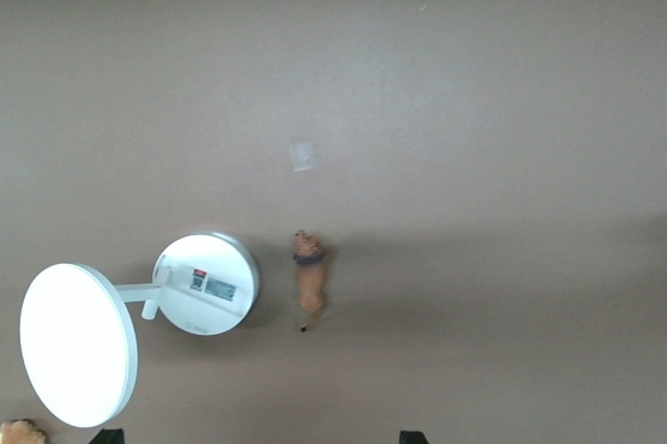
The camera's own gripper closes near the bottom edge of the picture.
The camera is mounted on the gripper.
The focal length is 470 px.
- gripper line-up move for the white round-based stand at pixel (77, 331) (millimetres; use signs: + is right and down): [-140, -2]
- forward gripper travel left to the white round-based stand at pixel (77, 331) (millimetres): 158
